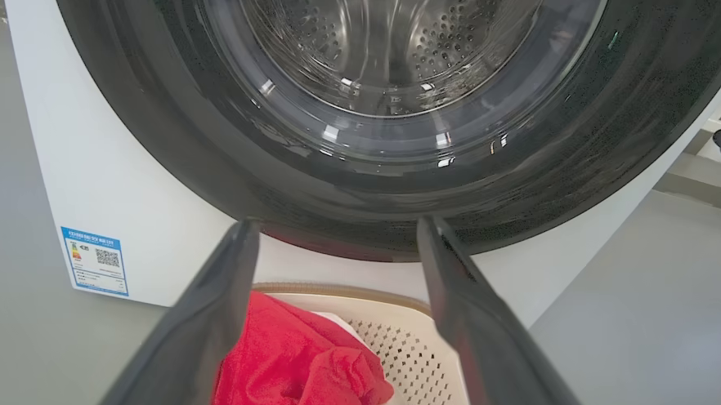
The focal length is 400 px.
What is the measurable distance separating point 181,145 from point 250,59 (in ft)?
0.288

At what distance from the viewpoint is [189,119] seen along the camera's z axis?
29.7 centimetres

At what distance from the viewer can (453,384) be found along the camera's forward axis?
1.399ft

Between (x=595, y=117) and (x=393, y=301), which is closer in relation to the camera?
(x=595, y=117)

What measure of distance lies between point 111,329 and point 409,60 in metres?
0.448

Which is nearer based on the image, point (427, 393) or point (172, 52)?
point (172, 52)

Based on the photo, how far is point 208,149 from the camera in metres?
0.312

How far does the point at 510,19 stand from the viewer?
0.282 metres

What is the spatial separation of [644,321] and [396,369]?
53.1cm

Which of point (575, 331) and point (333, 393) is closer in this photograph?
point (333, 393)

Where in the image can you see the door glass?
(391, 13)

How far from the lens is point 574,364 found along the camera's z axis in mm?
626

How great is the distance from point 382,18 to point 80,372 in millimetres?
466

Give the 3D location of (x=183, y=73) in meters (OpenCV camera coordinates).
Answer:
(-0.131, -0.095, 0.281)

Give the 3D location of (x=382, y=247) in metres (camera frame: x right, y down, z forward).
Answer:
(0.020, 0.040, 0.367)

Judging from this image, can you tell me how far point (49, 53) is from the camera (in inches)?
10.79

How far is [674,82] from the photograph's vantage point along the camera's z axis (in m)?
0.268

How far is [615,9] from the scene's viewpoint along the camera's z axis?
0.255m
